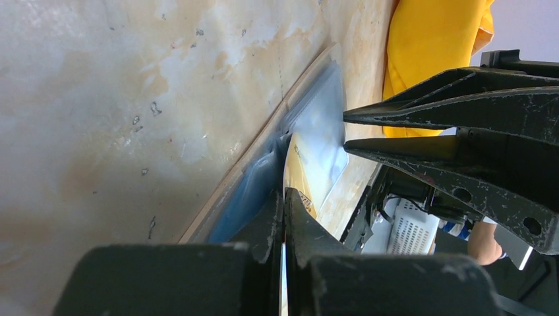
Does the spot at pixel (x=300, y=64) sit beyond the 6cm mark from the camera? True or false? True.
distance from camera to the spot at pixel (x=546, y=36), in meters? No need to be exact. 0.52m.
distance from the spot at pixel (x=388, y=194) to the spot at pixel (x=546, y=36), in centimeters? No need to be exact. 42cm.
